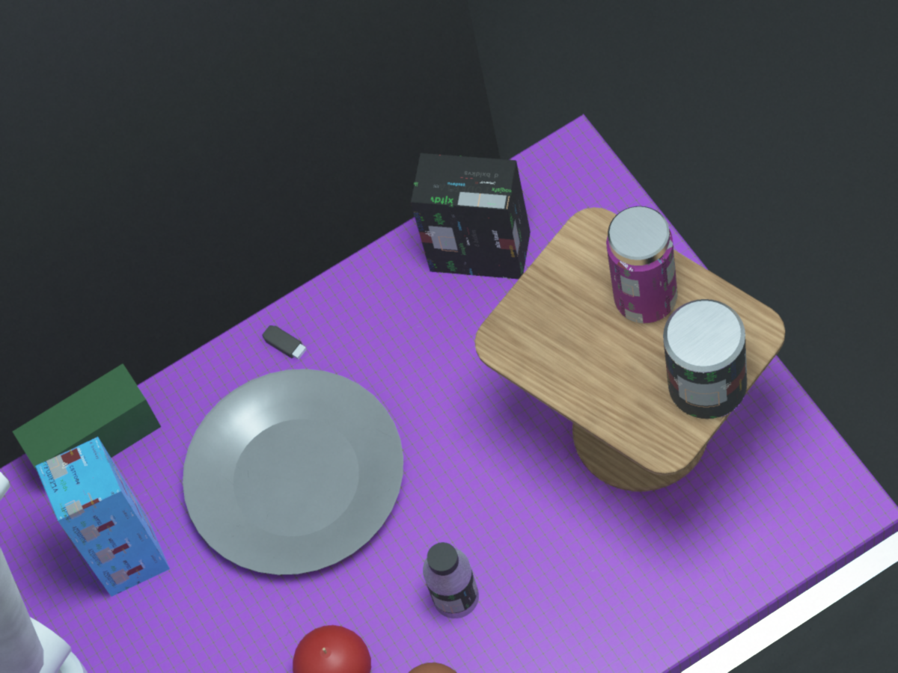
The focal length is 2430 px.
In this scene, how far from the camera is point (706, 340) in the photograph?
2189mm

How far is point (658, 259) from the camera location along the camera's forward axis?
222.7 cm

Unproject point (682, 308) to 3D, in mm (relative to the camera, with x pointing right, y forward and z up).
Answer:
(212, 2207, 26)

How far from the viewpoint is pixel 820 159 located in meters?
3.619

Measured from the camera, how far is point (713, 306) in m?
2.203

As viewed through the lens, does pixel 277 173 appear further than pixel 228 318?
No

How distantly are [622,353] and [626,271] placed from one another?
11.2 cm

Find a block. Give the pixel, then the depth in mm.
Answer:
(90, 418), 2524 mm

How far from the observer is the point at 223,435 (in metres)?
2.559

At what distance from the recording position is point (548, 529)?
2479 millimetres

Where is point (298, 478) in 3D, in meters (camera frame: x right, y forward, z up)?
(-0.158, 2.535, -0.149)

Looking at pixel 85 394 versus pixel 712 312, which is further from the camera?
pixel 85 394

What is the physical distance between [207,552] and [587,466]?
15.88 inches

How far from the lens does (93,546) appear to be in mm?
2396

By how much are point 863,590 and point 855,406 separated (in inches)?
58.75

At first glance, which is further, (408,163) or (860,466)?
(408,163)

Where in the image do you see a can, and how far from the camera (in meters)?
(706, 358), 2.181 meters

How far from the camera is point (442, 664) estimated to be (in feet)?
7.800

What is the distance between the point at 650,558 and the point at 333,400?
1.241 feet
